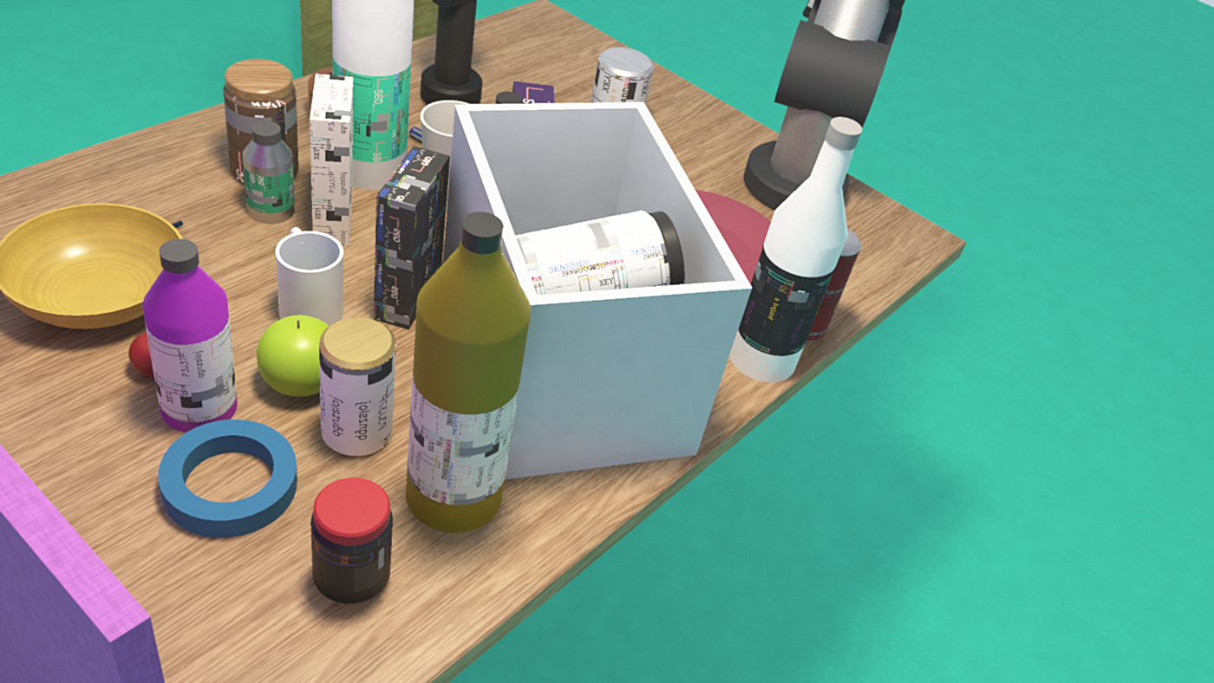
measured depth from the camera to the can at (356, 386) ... 0.93 metres
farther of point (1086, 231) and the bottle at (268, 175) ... point (1086, 231)
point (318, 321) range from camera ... 1.03 metres
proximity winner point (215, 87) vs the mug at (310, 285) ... the mug at (310, 285)
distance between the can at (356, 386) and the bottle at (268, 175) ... 0.37 metres
